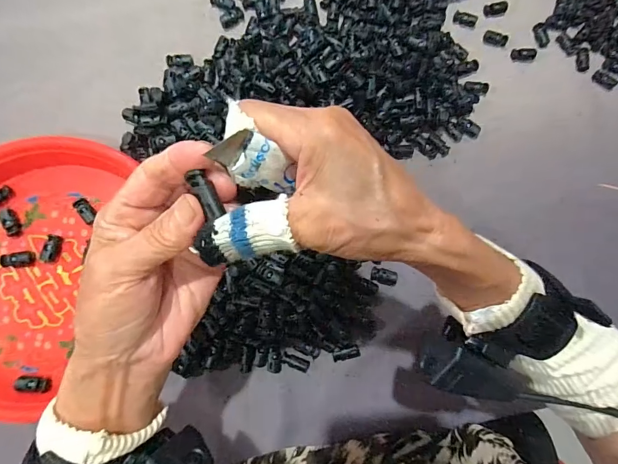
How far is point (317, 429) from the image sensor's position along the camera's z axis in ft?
1.195

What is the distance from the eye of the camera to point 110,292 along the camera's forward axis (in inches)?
6.81

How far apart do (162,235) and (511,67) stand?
448mm

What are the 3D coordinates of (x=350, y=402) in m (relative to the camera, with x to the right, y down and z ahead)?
(0.043, 0.172, 0.371)

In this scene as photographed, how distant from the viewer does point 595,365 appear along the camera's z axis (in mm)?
219

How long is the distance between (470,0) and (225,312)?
1.502ft

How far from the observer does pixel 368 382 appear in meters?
0.374

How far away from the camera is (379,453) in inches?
13.17

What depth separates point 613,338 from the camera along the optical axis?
0.220 meters

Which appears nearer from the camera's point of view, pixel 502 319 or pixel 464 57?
pixel 502 319

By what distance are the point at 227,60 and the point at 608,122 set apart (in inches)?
18.12

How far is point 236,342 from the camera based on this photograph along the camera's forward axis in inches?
14.24

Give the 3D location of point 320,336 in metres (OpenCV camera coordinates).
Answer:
(0.012, 0.105, 0.371)

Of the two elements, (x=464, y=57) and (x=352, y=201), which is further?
(x=464, y=57)

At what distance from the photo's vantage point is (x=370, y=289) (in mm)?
386

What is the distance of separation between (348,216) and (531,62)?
0.413 metres

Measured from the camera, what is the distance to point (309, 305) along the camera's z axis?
1.196ft

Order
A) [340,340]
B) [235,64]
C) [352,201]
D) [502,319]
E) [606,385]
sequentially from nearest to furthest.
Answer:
[352,201]
[502,319]
[606,385]
[340,340]
[235,64]

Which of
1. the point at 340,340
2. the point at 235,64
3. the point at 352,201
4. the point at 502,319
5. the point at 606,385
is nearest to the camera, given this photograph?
the point at 352,201

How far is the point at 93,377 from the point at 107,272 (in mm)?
67

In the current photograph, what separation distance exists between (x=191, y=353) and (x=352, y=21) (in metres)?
0.394

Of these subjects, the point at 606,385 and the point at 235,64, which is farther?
the point at 235,64

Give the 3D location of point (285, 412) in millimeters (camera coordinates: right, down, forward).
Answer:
(-23, 179, 367)
